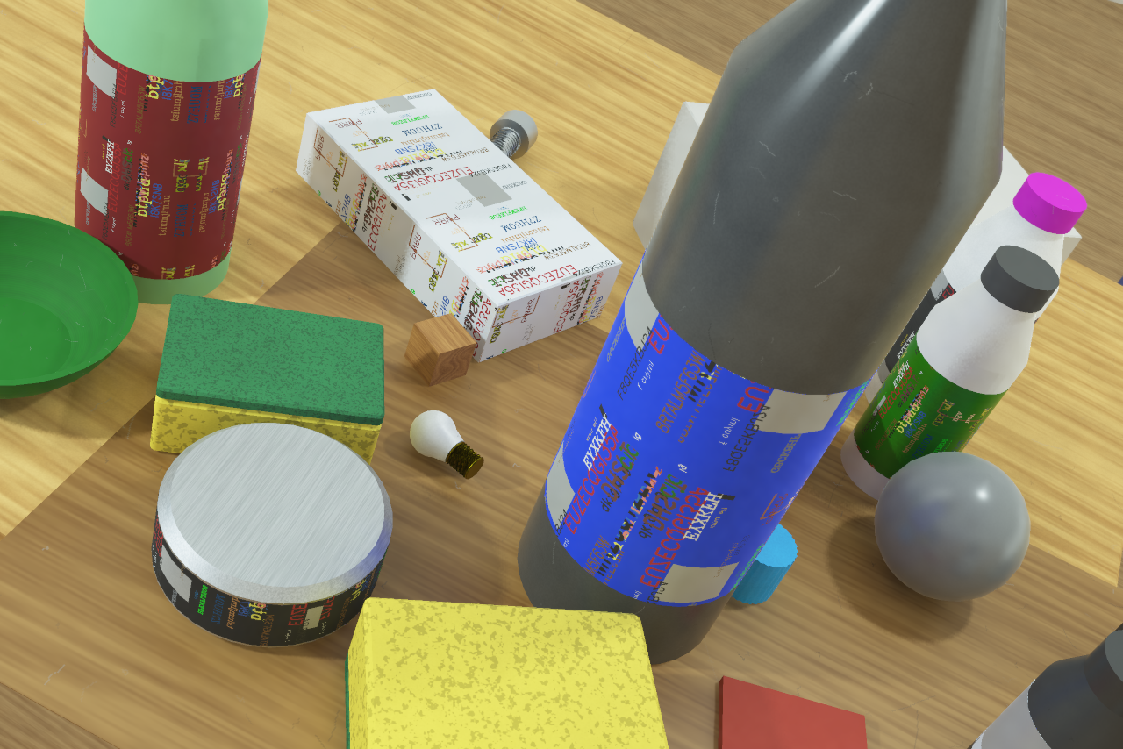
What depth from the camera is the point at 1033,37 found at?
3569 mm

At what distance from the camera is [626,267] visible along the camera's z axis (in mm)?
687

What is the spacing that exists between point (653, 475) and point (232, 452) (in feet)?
0.521

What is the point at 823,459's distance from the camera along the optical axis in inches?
24.34

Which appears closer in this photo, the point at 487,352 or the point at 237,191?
the point at 237,191

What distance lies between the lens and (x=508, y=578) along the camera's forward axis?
50.6cm

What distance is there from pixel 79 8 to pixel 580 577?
0.466 metres

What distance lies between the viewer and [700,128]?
0.385 metres

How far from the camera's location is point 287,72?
0.726 m

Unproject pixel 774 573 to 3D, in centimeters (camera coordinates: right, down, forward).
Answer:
(8.9, 8.3, 52.1)

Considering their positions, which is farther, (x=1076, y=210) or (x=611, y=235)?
(x=611, y=235)

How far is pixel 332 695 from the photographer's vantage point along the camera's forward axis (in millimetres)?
444

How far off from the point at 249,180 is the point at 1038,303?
38.8 centimetres

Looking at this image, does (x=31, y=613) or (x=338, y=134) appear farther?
(x=338, y=134)

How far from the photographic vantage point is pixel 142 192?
516mm

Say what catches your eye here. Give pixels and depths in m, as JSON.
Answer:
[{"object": "bulb", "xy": [444, 443], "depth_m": 0.527}, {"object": "bolt", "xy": [514, 133], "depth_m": 0.714}]

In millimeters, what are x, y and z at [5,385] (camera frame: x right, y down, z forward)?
(-206, 4, 461)

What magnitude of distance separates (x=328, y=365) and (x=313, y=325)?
0.024 meters
